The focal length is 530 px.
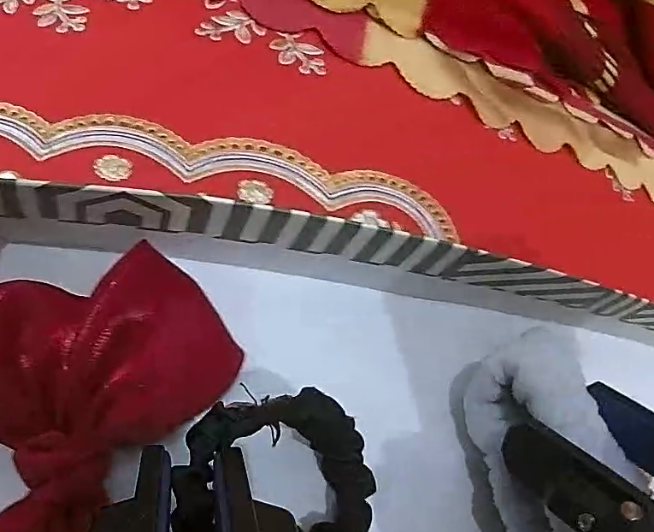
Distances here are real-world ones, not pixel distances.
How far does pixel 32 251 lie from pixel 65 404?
0.055m

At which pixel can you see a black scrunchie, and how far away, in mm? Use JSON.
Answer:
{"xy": [322, 464], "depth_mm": 150}

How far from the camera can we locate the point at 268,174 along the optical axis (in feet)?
0.625

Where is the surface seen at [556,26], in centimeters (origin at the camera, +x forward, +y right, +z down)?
(27.5, 14.6, -14.4)

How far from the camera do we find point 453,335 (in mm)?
189

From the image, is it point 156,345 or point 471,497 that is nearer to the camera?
point 156,345

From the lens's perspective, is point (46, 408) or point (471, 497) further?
point (471, 497)

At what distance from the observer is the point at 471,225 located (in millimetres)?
219

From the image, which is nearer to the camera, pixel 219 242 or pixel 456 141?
pixel 219 242

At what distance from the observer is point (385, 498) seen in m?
0.157

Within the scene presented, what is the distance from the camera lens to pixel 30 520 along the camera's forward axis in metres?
0.097

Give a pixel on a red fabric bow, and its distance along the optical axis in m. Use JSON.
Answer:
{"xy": [65, 379], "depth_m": 0.113}

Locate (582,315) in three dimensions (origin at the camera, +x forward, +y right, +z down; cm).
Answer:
(20.5, 11.0, 1.6)

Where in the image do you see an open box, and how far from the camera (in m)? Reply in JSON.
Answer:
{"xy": [330, 246], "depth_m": 0.155}

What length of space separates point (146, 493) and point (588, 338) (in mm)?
203

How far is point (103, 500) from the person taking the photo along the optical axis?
0.113 meters

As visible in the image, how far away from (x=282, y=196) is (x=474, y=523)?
5.29 inches

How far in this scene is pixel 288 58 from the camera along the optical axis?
219 millimetres

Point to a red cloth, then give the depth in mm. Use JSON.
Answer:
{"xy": [108, 62], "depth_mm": 186}

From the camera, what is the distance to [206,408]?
0.139 m

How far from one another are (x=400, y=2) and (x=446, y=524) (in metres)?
0.232
